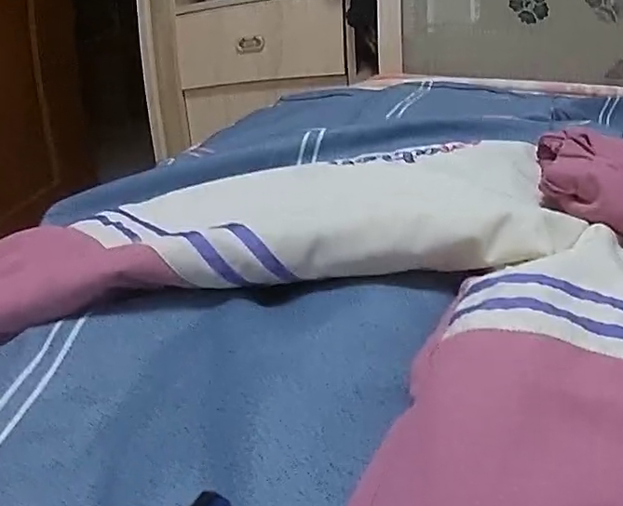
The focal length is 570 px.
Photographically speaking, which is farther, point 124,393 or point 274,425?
point 124,393

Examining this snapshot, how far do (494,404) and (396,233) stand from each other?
4.89 inches

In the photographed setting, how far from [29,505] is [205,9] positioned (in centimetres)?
133.3

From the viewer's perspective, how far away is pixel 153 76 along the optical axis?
1.342 metres

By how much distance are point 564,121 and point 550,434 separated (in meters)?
0.503

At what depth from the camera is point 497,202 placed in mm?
294

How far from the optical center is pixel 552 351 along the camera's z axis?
197 mm

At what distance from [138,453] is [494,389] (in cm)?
14.3

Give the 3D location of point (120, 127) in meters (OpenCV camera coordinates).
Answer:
(-1.030, -0.666, 2.866)

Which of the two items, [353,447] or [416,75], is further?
[416,75]

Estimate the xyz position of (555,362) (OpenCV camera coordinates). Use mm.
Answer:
(88, 39, 191)

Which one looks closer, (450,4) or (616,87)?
(616,87)

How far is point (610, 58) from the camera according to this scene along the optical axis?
1.035 m

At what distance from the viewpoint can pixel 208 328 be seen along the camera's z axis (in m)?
0.274

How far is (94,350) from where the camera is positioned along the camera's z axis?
0.900 ft

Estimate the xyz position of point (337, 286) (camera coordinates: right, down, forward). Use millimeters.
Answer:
(13, 17, 294)

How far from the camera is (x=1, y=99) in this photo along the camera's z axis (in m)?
1.774

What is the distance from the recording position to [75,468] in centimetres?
21.7

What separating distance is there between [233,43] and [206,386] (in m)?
1.253

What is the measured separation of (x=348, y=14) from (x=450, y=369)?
3.849ft

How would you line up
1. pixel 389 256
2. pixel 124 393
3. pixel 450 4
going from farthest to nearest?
pixel 450 4
pixel 389 256
pixel 124 393

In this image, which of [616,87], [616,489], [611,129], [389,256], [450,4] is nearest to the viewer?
[616,489]

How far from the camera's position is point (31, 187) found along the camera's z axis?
6.522 ft
